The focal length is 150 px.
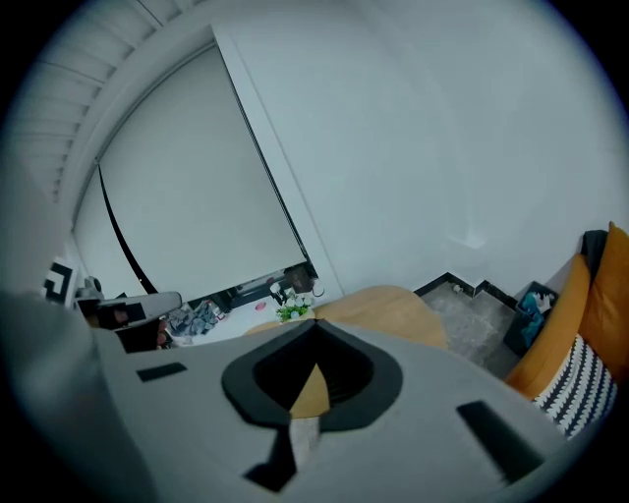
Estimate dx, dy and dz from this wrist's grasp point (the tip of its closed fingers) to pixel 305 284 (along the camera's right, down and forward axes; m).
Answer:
(-0.059, 0.219, 0.949)

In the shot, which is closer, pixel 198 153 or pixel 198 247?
pixel 198 153

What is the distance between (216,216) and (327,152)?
800 mm

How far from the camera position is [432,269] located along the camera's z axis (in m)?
0.933

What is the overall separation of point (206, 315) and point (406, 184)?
1.840m

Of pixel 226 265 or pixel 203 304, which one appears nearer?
pixel 226 265

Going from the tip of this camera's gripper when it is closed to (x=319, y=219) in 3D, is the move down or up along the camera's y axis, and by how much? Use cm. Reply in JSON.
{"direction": "up", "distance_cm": 19.9}

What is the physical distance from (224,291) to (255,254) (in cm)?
60.3

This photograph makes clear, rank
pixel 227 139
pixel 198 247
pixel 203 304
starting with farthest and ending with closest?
pixel 203 304 > pixel 198 247 > pixel 227 139

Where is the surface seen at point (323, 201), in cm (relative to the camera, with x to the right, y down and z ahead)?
(5.0, -23.5, 75.5)

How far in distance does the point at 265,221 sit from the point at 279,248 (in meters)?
0.192

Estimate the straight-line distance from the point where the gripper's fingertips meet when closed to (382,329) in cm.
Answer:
55.1

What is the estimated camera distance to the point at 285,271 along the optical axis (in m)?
1.087

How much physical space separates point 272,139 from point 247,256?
74.8cm

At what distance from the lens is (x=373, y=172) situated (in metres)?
0.715

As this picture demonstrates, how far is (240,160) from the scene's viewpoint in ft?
2.551

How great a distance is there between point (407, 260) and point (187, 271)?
1.710 metres

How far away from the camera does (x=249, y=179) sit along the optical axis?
2.680 feet

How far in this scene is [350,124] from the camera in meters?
0.629

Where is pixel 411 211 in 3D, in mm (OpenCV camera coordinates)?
(584, -212, 790)

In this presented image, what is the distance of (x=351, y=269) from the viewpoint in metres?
0.886

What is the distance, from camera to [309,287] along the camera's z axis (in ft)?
3.479

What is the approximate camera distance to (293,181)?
0.710 meters

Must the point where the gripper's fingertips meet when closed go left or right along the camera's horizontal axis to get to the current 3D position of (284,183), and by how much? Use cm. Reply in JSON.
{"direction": "left", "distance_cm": 14.3}

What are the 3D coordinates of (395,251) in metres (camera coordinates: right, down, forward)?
(0.511, 0.032, 0.866)

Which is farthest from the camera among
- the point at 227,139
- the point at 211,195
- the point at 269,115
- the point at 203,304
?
the point at 203,304

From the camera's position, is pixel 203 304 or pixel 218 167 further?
pixel 203 304
